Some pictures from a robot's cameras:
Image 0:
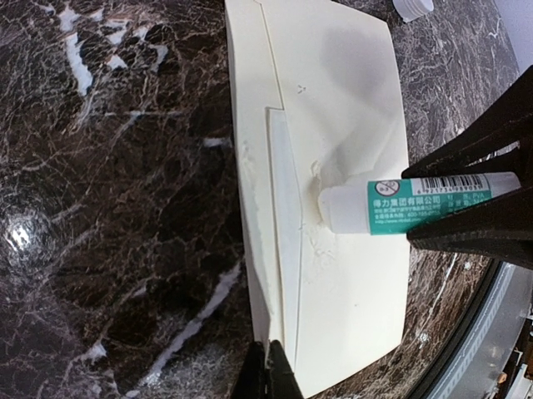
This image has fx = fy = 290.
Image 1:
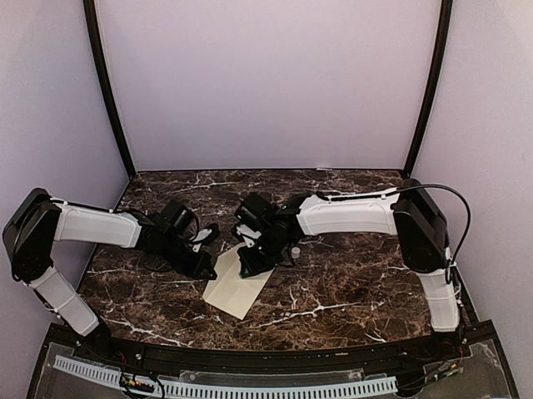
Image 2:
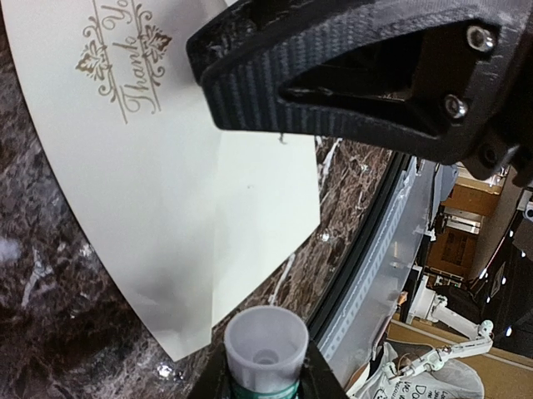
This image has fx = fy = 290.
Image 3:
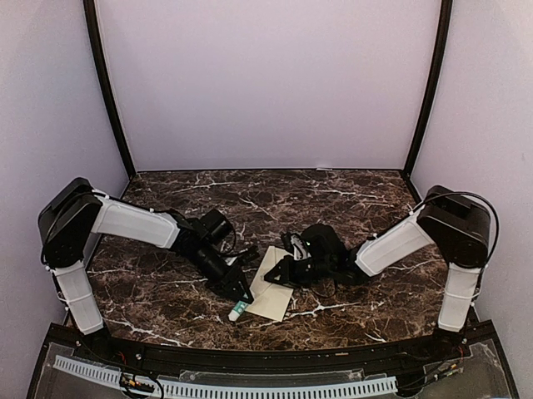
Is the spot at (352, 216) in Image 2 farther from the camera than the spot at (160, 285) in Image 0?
yes
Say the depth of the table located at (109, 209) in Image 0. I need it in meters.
0.090
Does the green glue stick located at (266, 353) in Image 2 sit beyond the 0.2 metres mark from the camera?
no
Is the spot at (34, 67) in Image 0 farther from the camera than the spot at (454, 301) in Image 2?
no
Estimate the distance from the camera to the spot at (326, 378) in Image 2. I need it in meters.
0.066
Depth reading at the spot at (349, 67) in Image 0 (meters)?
0.134
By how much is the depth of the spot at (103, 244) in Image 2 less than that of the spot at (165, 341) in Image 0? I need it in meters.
0.026
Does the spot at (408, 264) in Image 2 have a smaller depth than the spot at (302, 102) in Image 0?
no
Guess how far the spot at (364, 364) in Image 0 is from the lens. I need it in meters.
0.154
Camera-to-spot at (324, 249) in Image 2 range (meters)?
0.191
